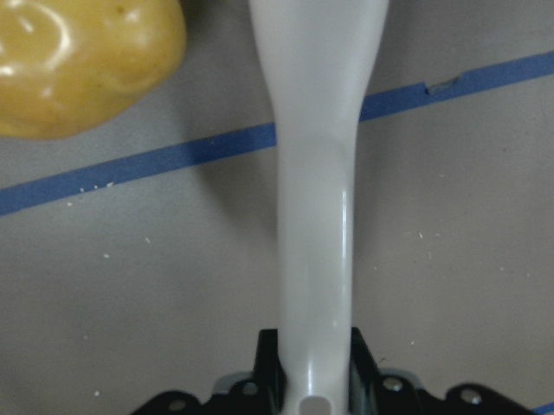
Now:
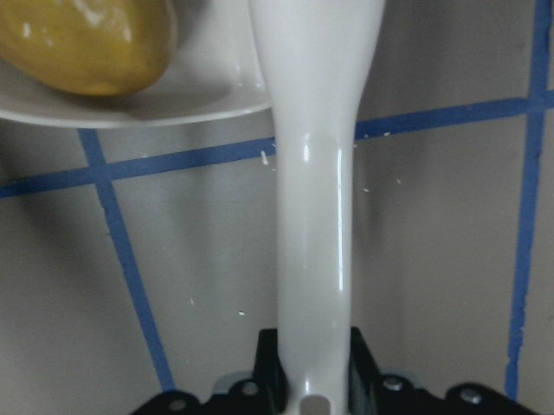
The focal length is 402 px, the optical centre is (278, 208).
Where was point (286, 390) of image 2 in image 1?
moved
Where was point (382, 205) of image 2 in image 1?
[135, 270]
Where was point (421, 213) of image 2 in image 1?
[190, 272]
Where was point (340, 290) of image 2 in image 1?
moved
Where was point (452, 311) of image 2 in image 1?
hidden
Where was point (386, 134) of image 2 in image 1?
[111, 184]
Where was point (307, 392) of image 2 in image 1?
moved
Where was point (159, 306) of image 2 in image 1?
out of view
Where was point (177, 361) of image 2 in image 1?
out of view
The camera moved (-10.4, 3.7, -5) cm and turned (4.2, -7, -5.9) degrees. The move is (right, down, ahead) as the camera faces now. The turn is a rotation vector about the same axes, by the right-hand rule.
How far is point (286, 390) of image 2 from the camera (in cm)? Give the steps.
In image 1: it moved, so can't triangulate
Estimated depth: about 13.1 cm
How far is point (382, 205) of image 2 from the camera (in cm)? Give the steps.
In image 1: (135, 270)
Lens distortion: small
With the camera's turn undone = (135, 270) rotated by (-4.2, 7, 5.9) degrees = (180, 285)
Shift in x = 180 - 382 = -202 px
Pixels from centre = 180 - 278 = -98 px
Depth = (focal length * move right - pixels from centre * move ahead) / shift = (402 * (-10.4) - (-98) * (-5)) / (-202) = (-4180.8 - 490) / (-202) = -4670.8 / (-202) = 23.1 cm
